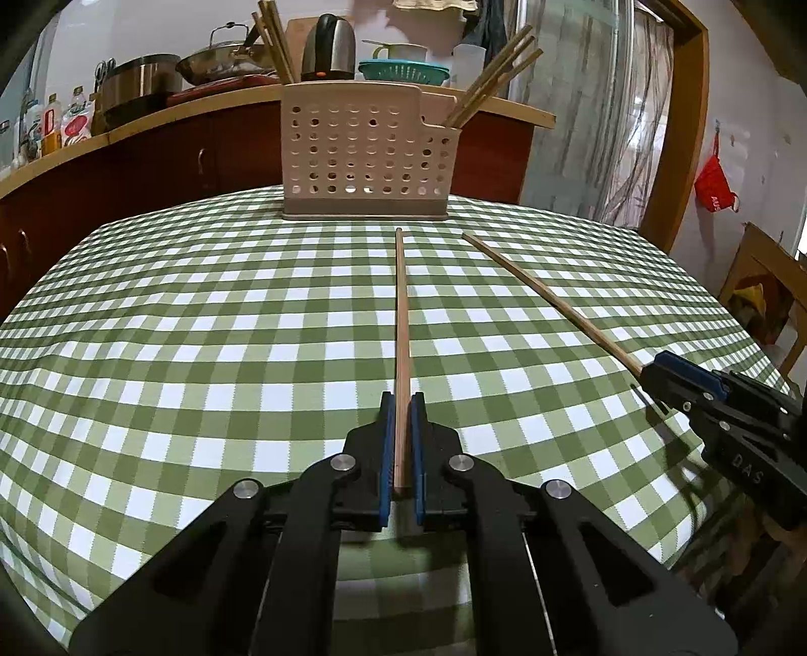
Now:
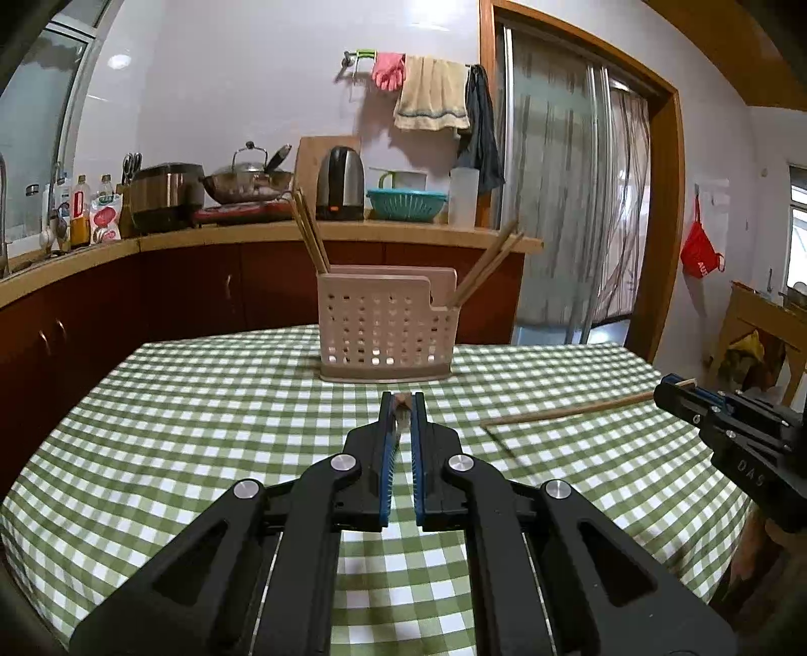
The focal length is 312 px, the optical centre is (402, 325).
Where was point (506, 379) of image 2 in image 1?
[515, 229]
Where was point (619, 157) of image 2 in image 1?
[638, 73]
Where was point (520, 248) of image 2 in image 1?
[529, 116]
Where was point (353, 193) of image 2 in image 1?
[342, 59]
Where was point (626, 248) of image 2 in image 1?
[638, 163]
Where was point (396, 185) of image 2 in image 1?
[392, 57]
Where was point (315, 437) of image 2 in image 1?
[259, 269]
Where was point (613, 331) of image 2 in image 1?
hidden
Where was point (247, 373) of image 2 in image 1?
[199, 222]
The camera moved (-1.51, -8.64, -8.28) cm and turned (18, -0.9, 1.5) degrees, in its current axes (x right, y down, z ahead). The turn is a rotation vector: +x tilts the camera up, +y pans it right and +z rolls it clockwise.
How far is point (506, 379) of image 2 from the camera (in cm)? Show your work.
Same point in image 1: (515, 229)
Lens distortion: too large to triangulate
Depth by eye ≈ 44.3 cm
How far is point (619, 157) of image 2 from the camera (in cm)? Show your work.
Same point in image 1: (638, 73)
Lens distortion: too large to triangulate
Depth by eye ≈ 145.2 cm
